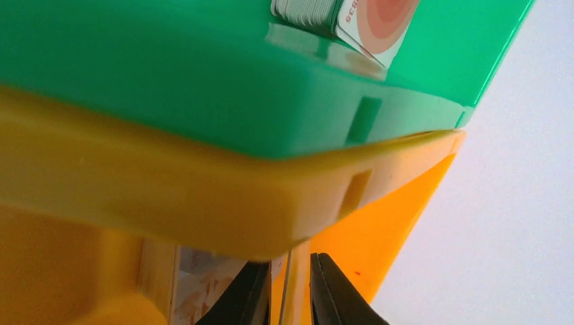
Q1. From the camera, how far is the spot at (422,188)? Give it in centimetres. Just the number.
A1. 14.5

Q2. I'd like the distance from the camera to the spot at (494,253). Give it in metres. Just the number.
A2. 0.266

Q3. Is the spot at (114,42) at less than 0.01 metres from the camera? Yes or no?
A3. No

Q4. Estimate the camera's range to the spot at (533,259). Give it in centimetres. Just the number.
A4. 24.8

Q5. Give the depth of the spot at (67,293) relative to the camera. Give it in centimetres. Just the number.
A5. 10.3

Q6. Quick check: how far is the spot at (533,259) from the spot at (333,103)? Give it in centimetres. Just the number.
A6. 31.0

